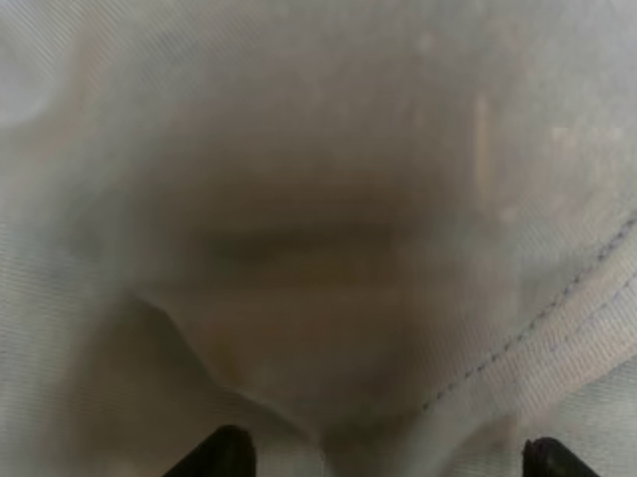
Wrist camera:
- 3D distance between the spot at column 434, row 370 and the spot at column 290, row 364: 2.5cm.
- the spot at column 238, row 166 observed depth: 11.2cm.
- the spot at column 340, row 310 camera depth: 11.2cm.
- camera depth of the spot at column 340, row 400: 11.3cm.
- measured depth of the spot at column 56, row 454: 12.0cm.
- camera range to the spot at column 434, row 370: 11.1cm.
